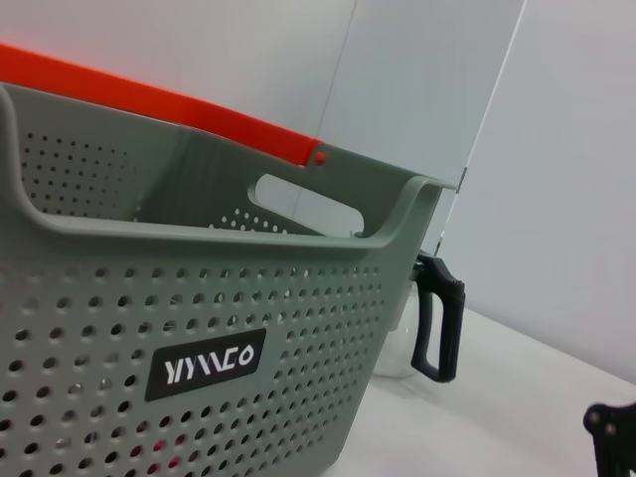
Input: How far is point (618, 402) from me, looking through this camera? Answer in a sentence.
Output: Relative to the camera, point (618, 402) sits at a depth of 711 mm.
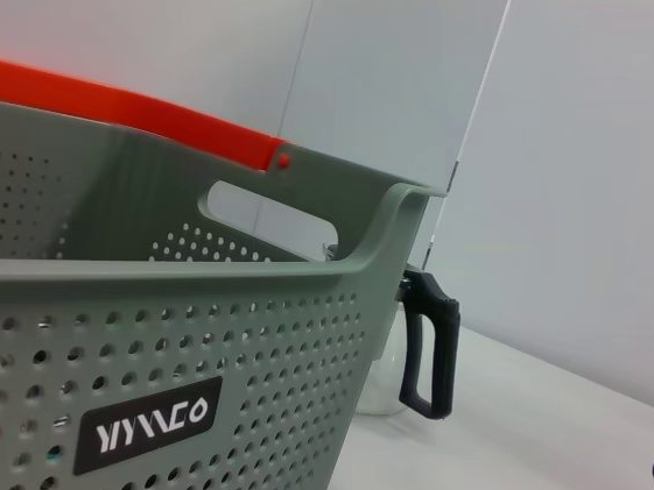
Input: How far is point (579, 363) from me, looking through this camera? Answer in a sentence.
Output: Relative to the camera, point (579, 363) sits at a depth of 892 mm.
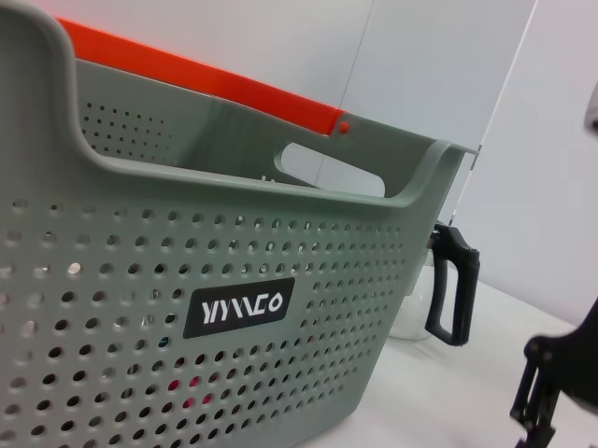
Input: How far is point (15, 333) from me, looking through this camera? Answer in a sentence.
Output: Relative to the camera, point (15, 333) sits at a depth of 177 mm.
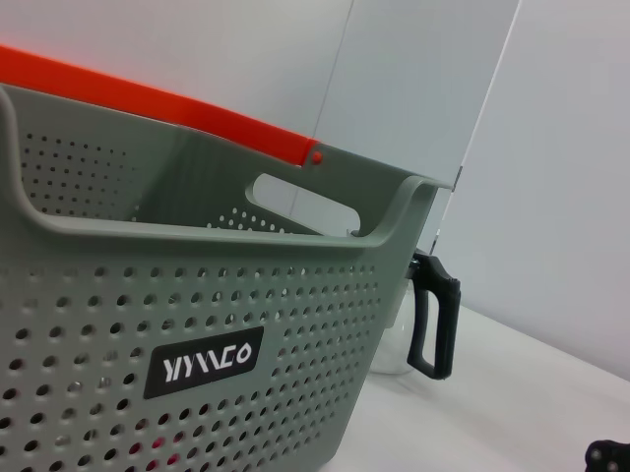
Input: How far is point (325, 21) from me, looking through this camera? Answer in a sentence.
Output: Relative to the camera, point (325, 21) sits at a depth of 592 mm.
